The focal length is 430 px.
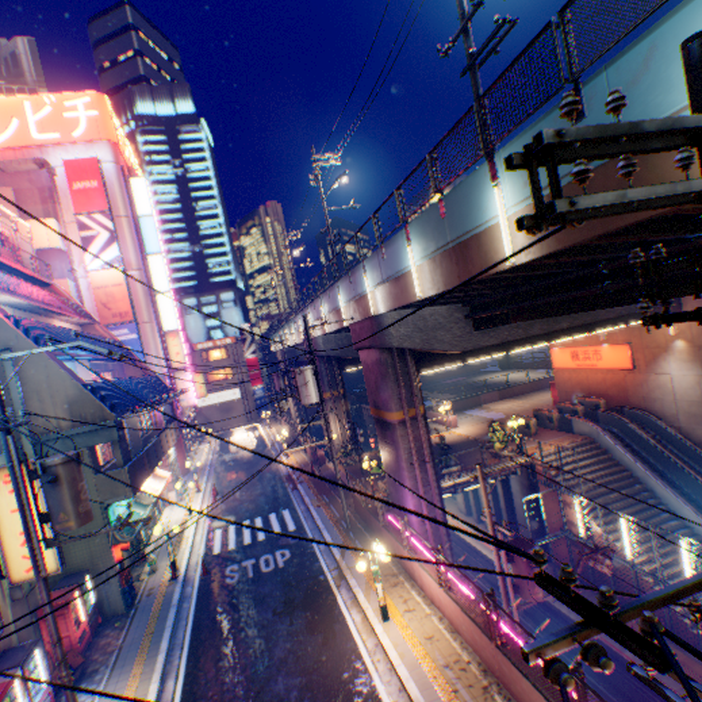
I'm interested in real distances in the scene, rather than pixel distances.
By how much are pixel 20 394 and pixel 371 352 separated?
13423 millimetres

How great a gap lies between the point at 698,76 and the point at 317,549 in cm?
1906

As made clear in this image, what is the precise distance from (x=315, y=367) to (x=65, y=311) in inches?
668

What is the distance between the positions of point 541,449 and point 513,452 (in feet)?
5.62

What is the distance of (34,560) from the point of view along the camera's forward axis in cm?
910

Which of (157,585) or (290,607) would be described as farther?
(157,585)

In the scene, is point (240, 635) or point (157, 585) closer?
point (240, 635)

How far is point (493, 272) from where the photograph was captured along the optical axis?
11.0 metres

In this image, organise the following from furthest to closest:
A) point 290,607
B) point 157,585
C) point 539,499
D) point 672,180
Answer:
point 539,499 → point 157,585 → point 290,607 → point 672,180

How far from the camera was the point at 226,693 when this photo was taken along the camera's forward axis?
36.8 feet

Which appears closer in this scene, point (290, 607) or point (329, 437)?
point (290, 607)

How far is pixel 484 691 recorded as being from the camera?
31.6ft

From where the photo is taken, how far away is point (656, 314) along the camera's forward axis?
408 cm

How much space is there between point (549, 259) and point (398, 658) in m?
10.8

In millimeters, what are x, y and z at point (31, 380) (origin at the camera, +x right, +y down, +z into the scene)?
(-11712, 1109, 15449)

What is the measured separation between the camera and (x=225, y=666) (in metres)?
12.3

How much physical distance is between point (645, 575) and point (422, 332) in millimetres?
13726

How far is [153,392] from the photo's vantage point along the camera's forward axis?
2612 cm

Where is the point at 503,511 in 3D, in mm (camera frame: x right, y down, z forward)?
(9534, 10114, 27055)

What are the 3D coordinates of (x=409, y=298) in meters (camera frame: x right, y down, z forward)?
(2.11, -1.90, 16.03)

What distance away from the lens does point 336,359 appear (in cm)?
3207

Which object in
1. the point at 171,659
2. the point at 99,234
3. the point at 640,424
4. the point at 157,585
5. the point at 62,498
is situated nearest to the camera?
the point at 62,498

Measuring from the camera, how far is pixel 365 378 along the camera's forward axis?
20609 millimetres
